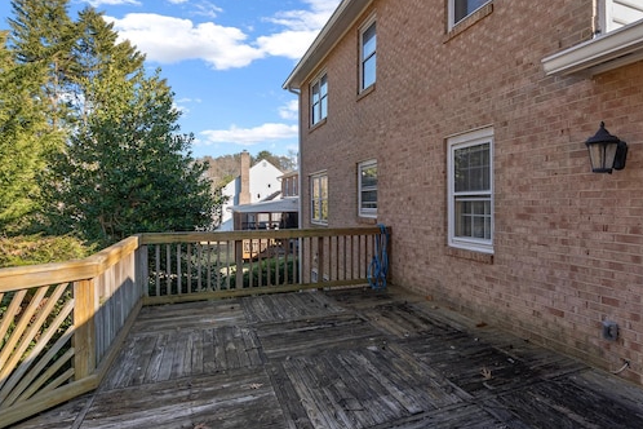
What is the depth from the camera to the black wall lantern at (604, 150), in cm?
289.4
